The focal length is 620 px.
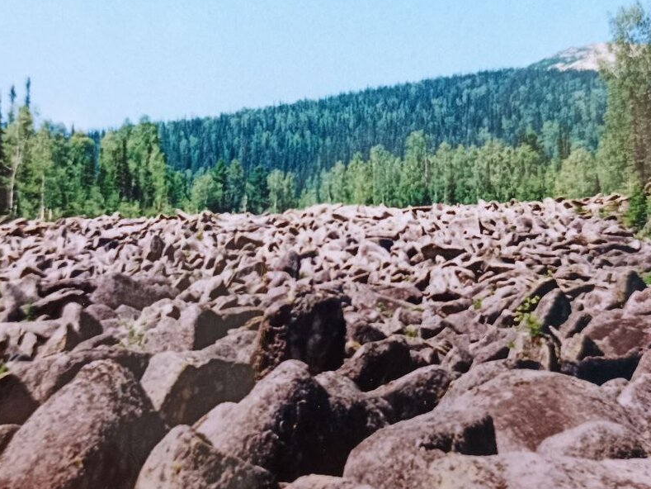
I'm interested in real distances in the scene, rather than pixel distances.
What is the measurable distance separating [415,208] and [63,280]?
10.7 m

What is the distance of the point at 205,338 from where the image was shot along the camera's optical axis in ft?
30.4

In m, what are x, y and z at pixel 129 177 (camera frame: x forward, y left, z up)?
(48.18, 15.21, 5.20)

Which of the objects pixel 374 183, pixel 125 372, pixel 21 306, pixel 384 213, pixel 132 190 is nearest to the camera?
pixel 125 372

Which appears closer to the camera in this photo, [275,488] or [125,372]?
[275,488]

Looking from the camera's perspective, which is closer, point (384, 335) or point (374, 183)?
point (384, 335)

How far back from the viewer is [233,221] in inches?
732

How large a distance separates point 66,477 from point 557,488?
4031 mm

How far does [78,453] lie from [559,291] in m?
7.32

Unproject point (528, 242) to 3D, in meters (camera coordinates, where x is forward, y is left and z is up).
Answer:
(13.02, -4.22, 0.04)

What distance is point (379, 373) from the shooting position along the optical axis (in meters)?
7.81

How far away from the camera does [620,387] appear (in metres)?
7.43

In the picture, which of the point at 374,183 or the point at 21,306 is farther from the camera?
the point at 374,183

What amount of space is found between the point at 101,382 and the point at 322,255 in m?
7.96

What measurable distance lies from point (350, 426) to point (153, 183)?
47.9 metres

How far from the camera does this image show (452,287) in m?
11.2

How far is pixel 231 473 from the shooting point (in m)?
5.20

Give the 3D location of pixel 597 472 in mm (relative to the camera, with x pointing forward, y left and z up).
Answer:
(4509, -1952, -1637)

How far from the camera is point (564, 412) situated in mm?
6196

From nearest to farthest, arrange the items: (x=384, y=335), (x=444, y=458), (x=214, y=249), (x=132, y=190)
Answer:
(x=444, y=458), (x=384, y=335), (x=214, y=249), (x=132, y=190)

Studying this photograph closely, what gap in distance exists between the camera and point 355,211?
1874 centimetres

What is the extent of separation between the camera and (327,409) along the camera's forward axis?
6191mm

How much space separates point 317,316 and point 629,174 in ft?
34.5
